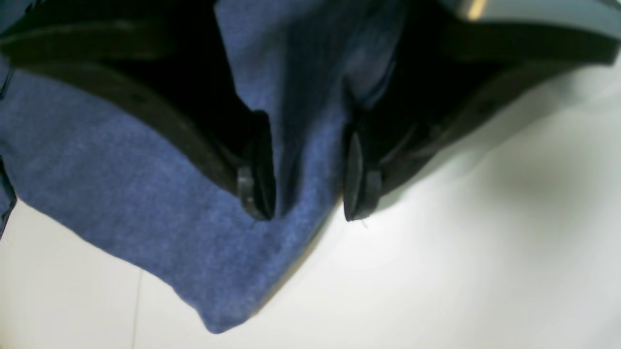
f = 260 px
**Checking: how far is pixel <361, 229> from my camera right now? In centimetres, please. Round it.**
13cm

